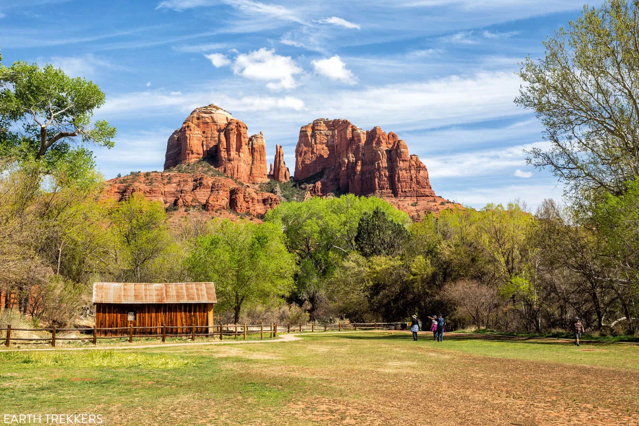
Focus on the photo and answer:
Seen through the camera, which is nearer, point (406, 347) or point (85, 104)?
point (406, 347)

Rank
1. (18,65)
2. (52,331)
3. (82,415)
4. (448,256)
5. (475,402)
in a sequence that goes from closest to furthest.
(82,415)
(475,402)
(52,331)
(18,65)
(448,256)

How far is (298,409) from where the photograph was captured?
955 cm

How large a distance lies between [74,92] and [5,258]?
48.8 ft

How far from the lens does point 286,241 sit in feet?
186

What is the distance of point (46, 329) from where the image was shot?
22.0 meters

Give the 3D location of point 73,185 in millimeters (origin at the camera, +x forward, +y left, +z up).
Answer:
(32656, 17568, 1931)

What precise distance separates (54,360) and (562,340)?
81.3 ft

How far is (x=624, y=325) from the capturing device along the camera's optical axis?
89.7ft

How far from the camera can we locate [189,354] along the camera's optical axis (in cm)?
1955

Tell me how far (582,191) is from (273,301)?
30.4m

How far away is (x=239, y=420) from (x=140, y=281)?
134 ft

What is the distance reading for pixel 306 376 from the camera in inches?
547

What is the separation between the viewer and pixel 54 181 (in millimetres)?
31516

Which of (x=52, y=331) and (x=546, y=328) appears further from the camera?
(x=546, y=328)

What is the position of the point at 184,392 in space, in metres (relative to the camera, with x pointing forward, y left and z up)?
(11.09, 3.28, -4.35)

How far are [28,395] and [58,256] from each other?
28982 mm

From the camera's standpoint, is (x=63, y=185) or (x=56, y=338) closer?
(x=56, y=338)

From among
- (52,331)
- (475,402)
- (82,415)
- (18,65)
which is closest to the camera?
(82,415)

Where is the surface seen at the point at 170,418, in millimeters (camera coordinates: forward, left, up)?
(8609, 2809, -3868)

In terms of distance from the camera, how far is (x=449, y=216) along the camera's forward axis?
44.7 metres

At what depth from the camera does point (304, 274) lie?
53.2 m

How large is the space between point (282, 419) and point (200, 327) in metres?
22.2
